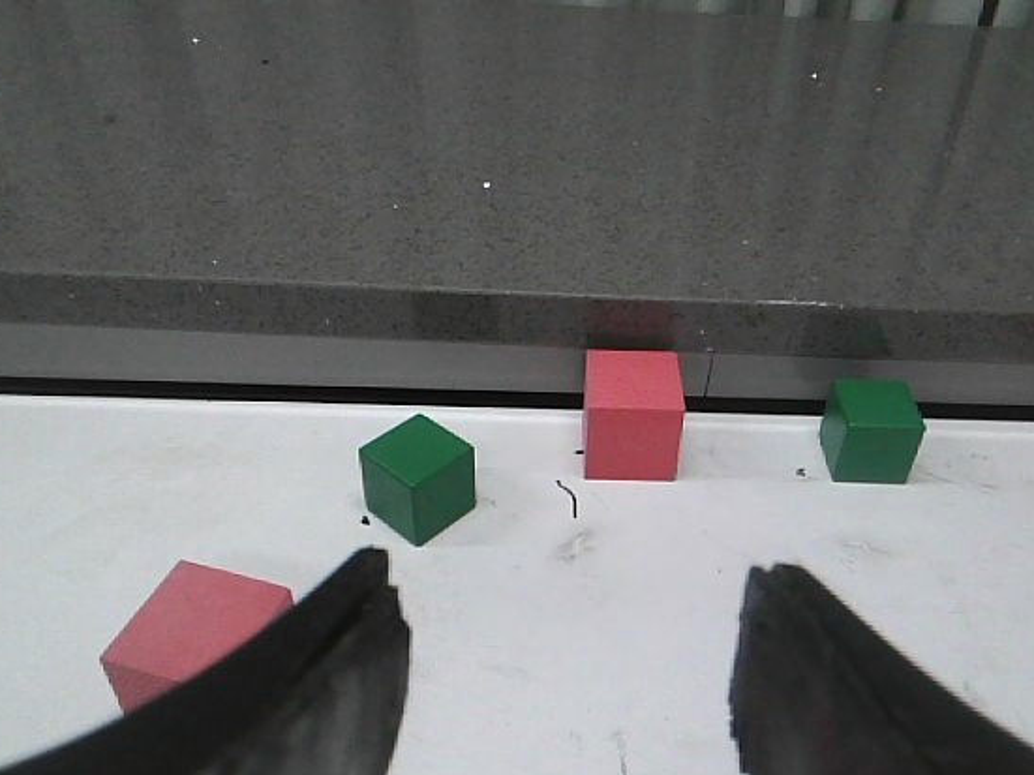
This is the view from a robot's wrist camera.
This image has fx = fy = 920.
- Would the green cube at (419, 468) turn out too wide for fingers spreading to 1.5 in? Reply YES or NO.
- YES
- In terms of the image's left and right, which way does the pink cube at (205, 610) go to reach the green cube at (419, 468)?
- right
- If the robot picked up the green cube at (419, 468), which way would it have to carry it in the image to reach the pink cube at (205, 610), down or up?
- down
